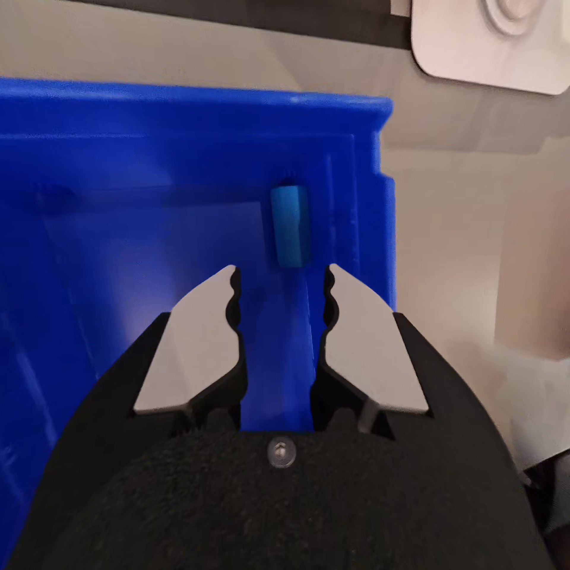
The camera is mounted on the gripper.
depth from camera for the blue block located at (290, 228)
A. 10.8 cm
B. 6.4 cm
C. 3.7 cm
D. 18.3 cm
D
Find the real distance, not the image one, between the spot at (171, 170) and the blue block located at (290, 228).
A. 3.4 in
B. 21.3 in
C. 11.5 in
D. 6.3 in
A
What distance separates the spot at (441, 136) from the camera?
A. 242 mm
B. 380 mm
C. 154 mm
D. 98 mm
A
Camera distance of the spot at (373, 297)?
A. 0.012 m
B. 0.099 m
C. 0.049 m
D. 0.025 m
B
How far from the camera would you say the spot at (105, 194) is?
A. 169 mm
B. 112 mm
A
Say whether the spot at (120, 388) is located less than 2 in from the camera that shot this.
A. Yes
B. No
B
